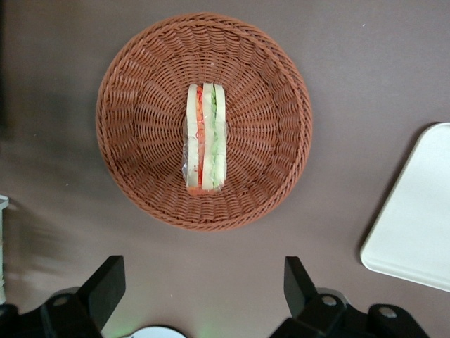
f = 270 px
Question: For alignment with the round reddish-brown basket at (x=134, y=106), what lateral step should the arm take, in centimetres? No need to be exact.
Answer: left 12 centimetres

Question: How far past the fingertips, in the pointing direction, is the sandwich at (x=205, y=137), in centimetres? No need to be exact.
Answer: 18 centimetres

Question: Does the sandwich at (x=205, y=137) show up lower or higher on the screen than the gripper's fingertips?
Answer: higher

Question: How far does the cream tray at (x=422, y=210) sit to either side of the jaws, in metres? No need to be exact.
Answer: right 0.33 metres

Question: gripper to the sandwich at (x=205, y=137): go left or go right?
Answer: left

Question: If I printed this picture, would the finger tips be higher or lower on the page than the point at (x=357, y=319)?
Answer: higher

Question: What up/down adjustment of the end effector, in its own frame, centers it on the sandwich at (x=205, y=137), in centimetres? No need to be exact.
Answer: up 7 centimetres

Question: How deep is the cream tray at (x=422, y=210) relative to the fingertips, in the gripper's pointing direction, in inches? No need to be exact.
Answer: 11 inches

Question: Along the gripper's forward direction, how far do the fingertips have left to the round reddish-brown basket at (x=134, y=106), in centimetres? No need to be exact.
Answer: 26 centimetres

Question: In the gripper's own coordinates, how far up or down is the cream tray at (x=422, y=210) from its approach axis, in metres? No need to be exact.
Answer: down 0.06 metres

